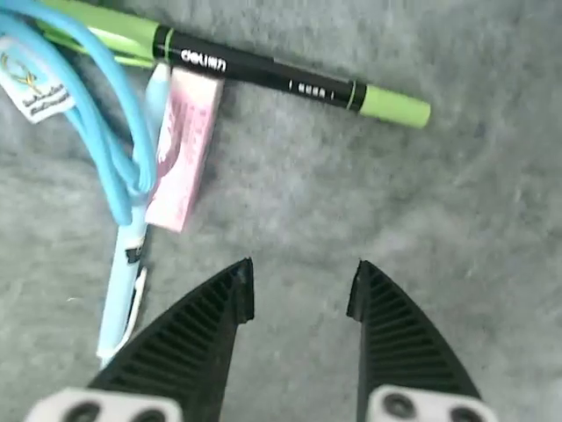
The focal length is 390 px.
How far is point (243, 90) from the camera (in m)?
0.163
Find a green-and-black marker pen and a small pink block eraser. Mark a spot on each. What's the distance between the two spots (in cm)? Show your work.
Green-and-black marker pen: at (264, 71), depth ≈ 15.4 cm
Small pink block eraser: at (183, 145), depth ≈ 16.2 cm
Gap in the image plane ≈ 4.3 cm
Depth gap = 16.2 - 15.4 = 0.8 cm
Straight-line distance = √(gap in the image plane² + depth gap²) = √(4.3² + 0.8²) = 4.4 cm
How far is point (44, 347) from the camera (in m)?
0.215
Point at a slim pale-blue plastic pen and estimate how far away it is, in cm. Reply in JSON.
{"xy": [124, 281], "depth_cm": 19.1}
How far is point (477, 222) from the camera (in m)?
0.185
